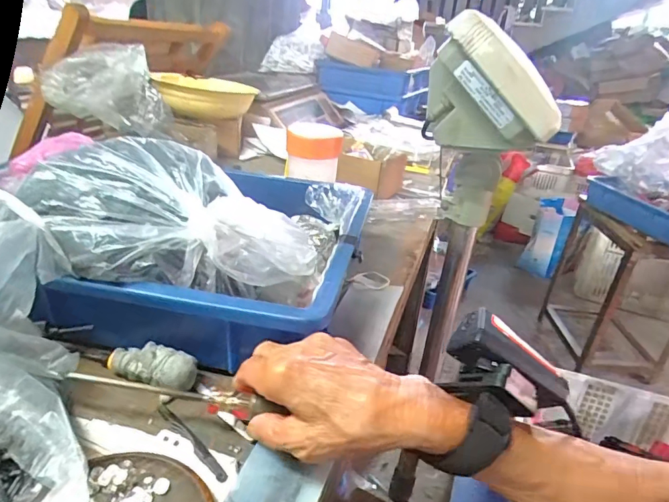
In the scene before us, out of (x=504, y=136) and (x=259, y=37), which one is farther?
(x=259, y=37)

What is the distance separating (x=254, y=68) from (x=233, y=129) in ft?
1.99

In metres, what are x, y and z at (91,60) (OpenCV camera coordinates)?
(-0.370, -0.291, 0.704)

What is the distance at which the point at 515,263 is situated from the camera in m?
2.05

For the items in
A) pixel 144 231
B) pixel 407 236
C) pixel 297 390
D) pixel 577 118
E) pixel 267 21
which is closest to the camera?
pixel 297 390

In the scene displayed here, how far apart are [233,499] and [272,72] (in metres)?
1.33

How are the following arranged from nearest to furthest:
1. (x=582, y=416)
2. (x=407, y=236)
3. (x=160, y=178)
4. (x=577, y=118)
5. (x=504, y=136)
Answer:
(x=160, y=178), (x=504, y=136), (x=407, y=236), (x=582, y=416), (x=577, y=118)

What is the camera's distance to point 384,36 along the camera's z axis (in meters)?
1.78

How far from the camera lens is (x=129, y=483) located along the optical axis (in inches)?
10.45

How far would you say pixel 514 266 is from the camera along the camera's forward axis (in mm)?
2027

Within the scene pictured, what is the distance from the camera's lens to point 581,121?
249.2 centimetres

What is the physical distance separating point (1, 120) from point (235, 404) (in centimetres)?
157.2

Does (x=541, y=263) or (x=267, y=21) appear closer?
(x=267, y=21)

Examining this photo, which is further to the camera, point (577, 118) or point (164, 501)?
point (577, 118)

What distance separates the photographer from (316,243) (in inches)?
19.90

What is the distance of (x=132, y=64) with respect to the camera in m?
0.69

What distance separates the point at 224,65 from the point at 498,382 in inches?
52.92

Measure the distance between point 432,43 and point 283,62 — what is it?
51.4 cm

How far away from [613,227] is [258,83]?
39.34 inches

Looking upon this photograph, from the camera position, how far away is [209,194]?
15.17 inches

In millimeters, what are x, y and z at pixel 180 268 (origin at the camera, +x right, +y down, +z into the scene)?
(-113, 13, 341)

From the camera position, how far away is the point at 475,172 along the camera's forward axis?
24.25 inches

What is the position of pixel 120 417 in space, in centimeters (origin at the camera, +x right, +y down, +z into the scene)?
(-15.0, 11.6, 32.4)
